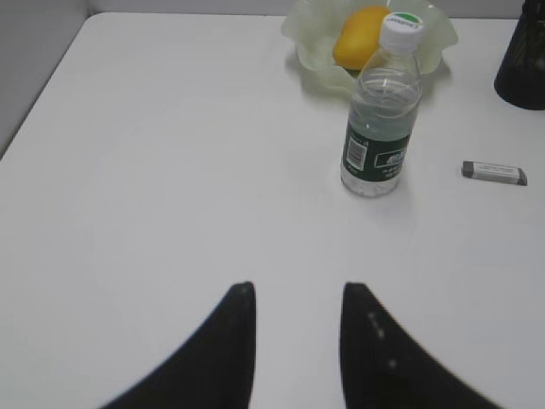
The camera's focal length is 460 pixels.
Q1. If the wrist turned the camera toward the eraser, would it be turning left or right?
A1. right

Q2. From the camera's angle, does the bottle at pixel 386,97 head right if it's pushed away from the eraser?
A2. no

Q3. If a horizontal line swept up the image from its bottom edge, which would it touch first, the eraser or the bottle at pixel 386,97?
A3. the eraser

